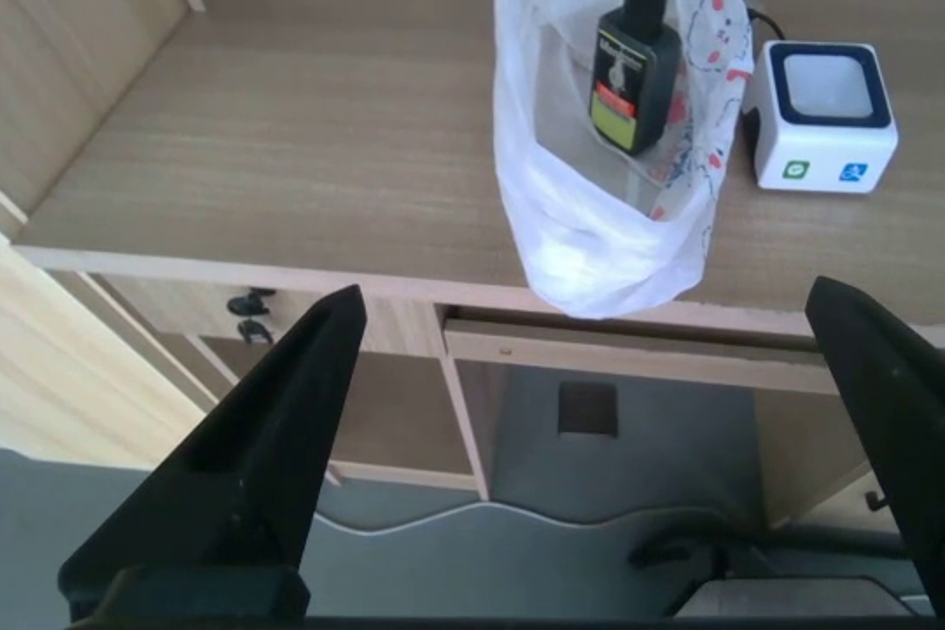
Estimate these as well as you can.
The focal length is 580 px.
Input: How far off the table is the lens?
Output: The camera is at 33.9 centimetres.
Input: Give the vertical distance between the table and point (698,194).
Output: Its height is 9.9 centimetres.
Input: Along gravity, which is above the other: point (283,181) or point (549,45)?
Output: Point (549,45) is higher.
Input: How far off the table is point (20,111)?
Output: Its height is 5.0 centimetres.
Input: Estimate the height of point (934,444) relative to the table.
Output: Its height is 25.6 centimetres.
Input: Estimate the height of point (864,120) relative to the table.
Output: Its height is 5.8 centimetres.
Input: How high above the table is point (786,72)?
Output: It's 6.4 centimetres up.
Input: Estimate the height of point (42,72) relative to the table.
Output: Its height is 5.7 centimetres.
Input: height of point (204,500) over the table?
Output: Its height is 26.3 centimetres.
